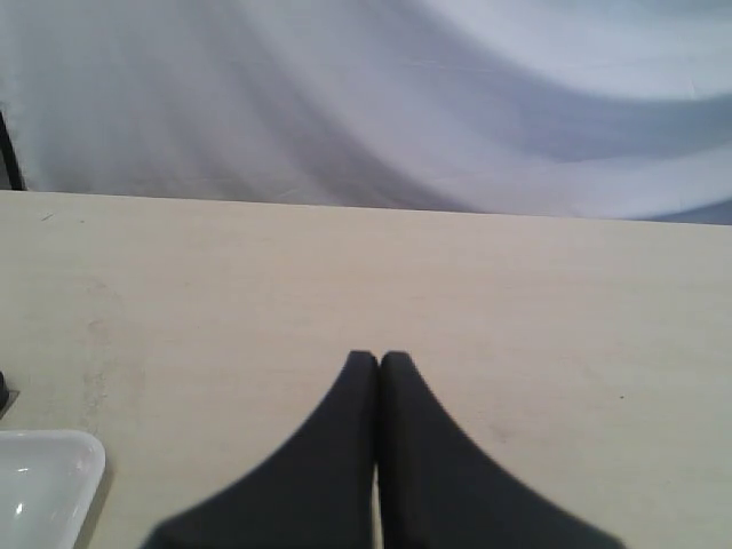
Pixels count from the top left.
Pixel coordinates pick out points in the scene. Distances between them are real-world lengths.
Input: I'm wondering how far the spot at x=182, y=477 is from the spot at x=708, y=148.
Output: 1333 mm
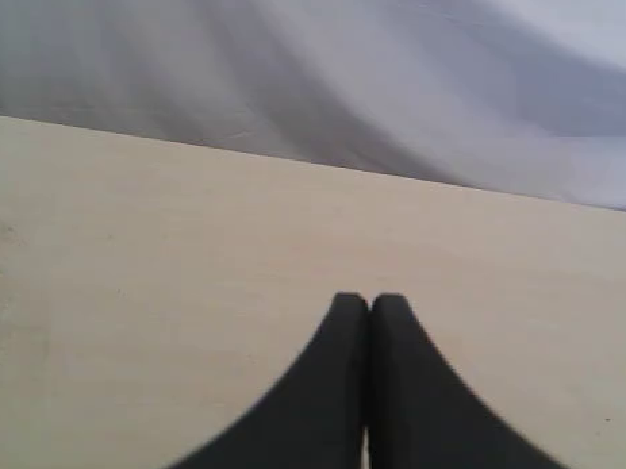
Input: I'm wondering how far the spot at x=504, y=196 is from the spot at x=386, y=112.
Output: 570 mm
